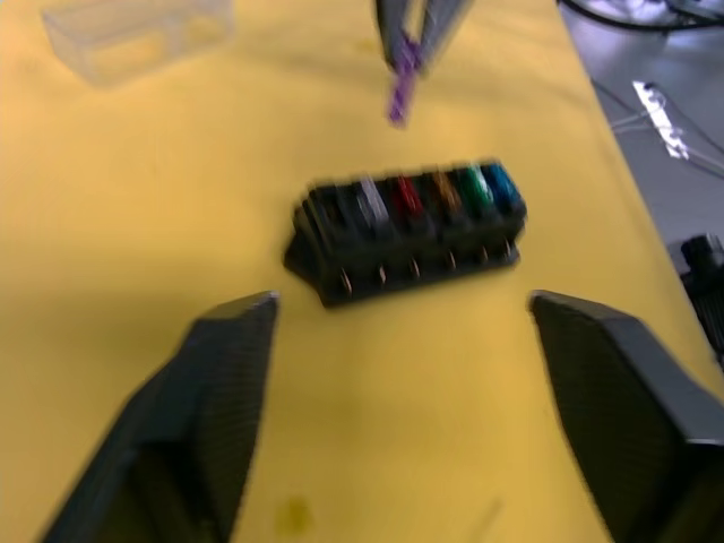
Give the 3D distance separating point 380,337 and point 655,309. approx 0.133 m
How far is point 255,26 from where the picture was taken? 0.270 m.
Range to point 655,309? Depth: 0.204 m.
Which is closest to the camera between point 307,125 and point 255,221? Looks like point 255,221.
What is the distance between the camera and point 96,121? The depth is 0.207 m.
Where along the depth axis is point 380,337, counting from the camera? I'd estimate 0.172 m.
How far off is point 141,68 from whoever took this picture? About 0.229 m from the camera.
